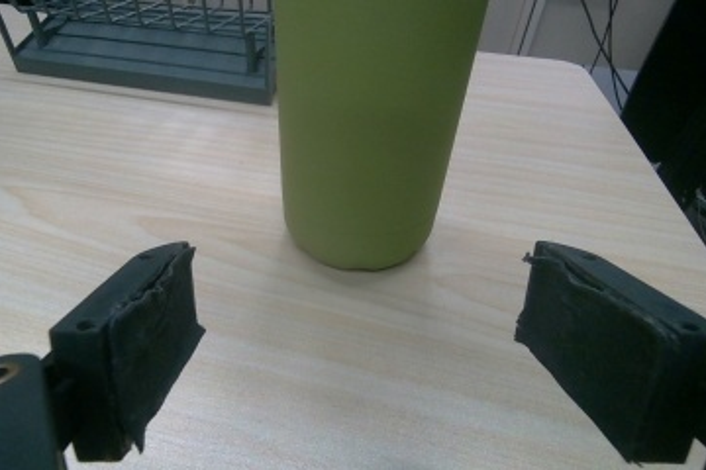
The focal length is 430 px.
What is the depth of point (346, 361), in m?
0.156
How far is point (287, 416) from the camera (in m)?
0.139
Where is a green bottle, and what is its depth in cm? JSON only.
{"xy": [375, 55], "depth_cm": 12.9}
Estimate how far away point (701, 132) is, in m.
1.078
